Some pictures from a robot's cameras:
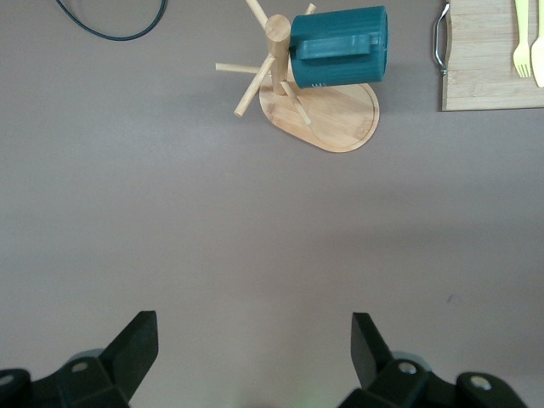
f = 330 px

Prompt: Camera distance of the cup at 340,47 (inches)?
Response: 12.8 inches.

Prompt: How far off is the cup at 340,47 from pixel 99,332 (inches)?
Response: 27.1 inches.

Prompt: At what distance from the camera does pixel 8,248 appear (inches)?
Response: 25.5 inches.

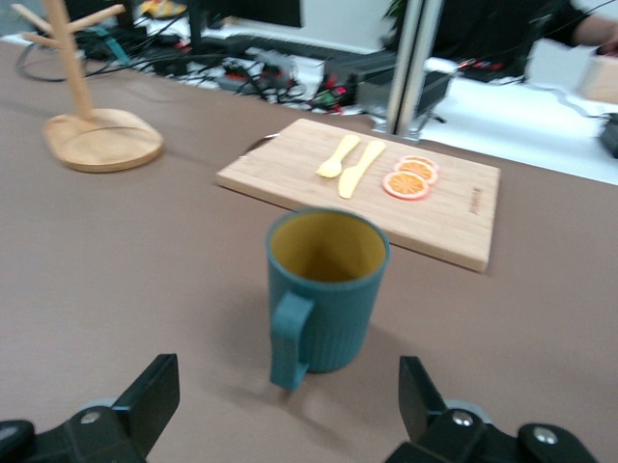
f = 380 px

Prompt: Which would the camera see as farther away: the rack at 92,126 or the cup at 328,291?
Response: The rack.

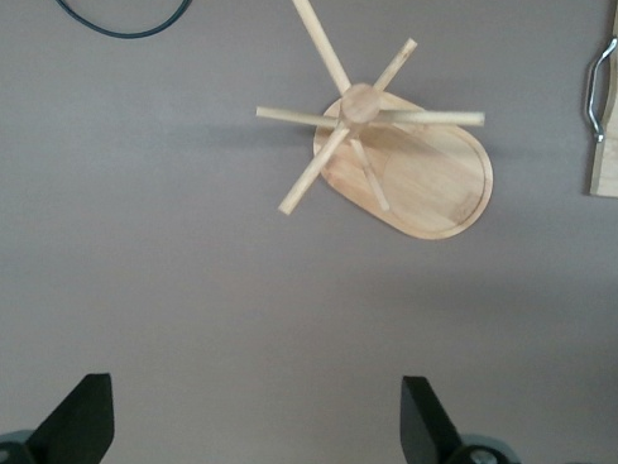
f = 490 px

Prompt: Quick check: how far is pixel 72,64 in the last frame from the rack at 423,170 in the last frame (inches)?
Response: 17.6 inches.

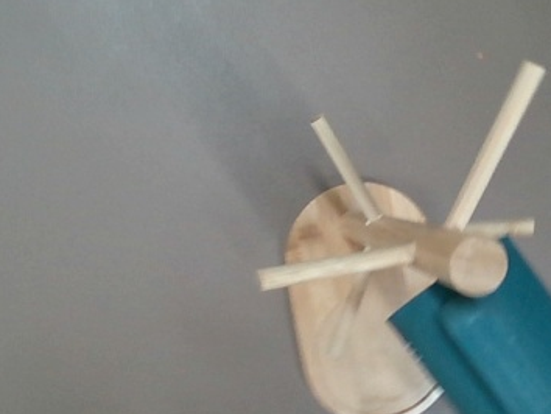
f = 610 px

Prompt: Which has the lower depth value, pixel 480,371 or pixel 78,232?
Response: Pixel 480,371.

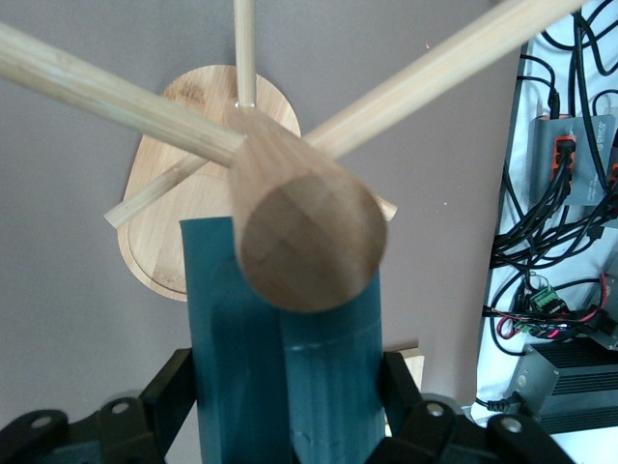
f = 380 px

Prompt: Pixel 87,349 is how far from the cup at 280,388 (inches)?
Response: 13.4 inches.

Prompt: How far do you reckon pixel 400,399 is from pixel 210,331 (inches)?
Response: 2.6 inches.

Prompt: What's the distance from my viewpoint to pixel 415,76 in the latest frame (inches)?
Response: 3.2 inches.

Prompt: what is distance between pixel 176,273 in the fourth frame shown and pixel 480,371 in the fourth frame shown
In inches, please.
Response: 12.1 inches.

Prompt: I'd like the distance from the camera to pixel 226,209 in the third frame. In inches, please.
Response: 23.8 inches.

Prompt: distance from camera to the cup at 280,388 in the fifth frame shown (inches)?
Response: 4.5 inches.

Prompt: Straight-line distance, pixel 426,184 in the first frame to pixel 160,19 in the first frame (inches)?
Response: 22.2 inches.

